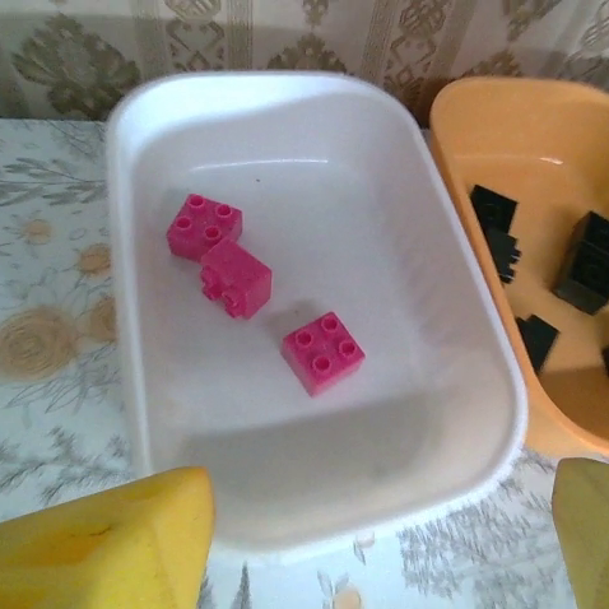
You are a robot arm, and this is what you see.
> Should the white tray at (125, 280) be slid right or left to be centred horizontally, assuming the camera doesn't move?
right
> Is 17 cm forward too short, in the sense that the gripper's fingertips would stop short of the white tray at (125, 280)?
no
